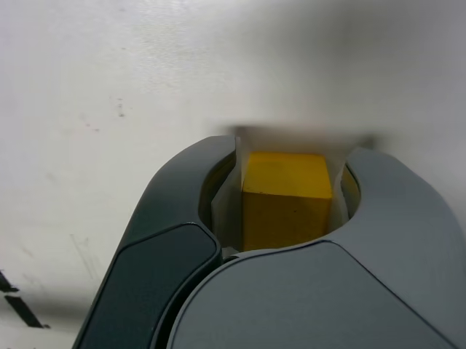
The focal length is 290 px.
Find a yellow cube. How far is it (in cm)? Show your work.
Pixel: (287, 188)
Edge pixels: (242, 201), (330, 201)
Size in pixels = 330 - 242 = 88 px
Actual size ~ 3.6 cm
Distance = focal length * actual size / size in pixels = 290 * 3.6 / 88 = 11.9 cm
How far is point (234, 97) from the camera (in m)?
0.139
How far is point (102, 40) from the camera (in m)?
0.133
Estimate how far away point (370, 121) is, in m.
0.135
